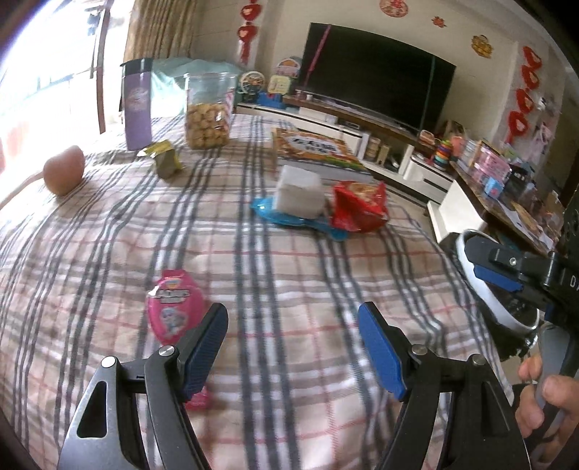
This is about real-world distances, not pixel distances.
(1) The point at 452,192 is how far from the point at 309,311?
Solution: I'd say 141.8 cm.
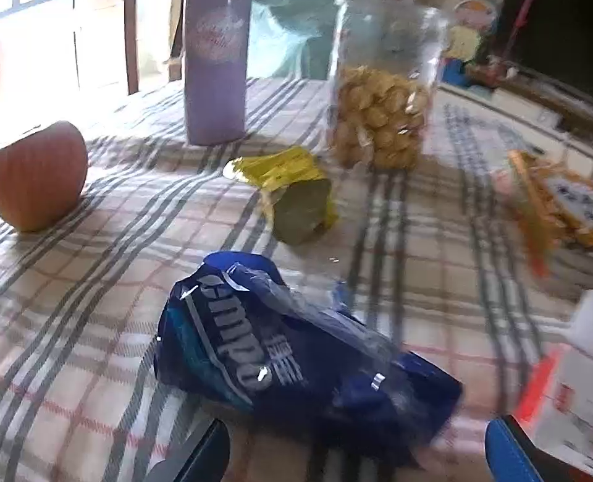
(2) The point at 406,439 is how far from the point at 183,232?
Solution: I'd say 19.1 cm.
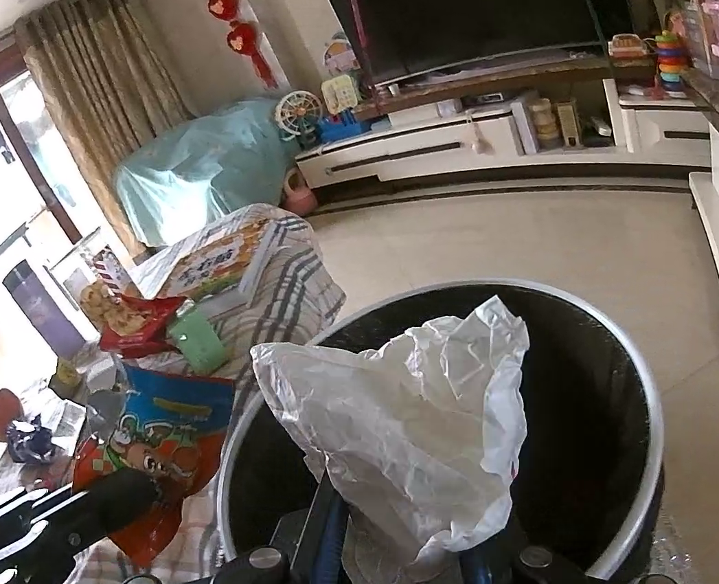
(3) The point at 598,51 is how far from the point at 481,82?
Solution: I'd say 47.4 cm.
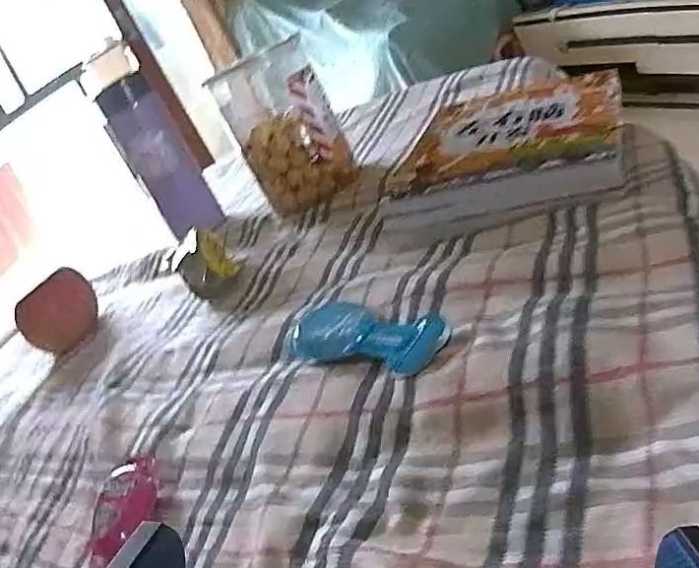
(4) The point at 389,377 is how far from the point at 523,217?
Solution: I'd say 14.0 cm.
